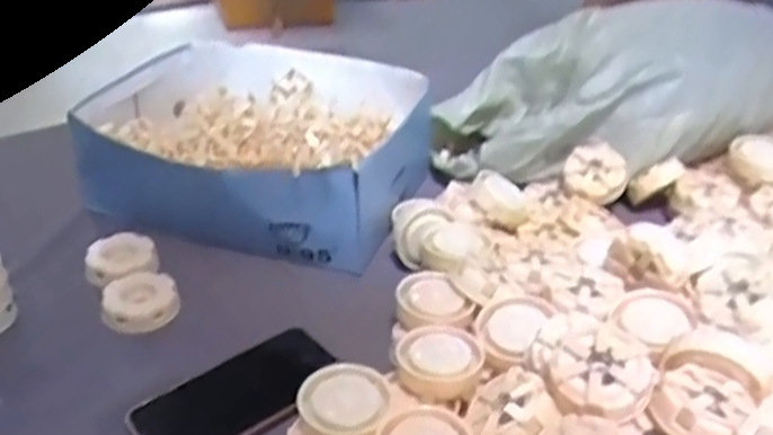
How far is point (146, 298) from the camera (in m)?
0.69
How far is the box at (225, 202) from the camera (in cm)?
86.3
